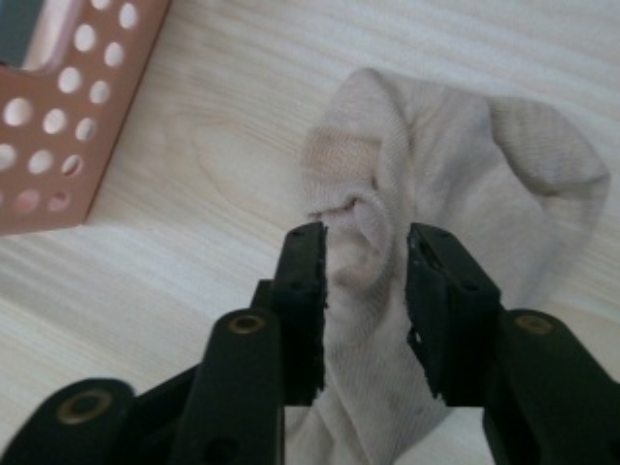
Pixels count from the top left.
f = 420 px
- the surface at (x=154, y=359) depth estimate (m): 0.193
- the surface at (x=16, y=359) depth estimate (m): 0.206
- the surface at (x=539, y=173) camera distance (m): 0.152
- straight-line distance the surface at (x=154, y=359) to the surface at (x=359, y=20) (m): 0.171
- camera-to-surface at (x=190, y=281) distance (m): 0.187
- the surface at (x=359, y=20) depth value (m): 0.169
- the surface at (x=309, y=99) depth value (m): 0.174
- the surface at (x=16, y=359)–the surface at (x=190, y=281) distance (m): 0.098
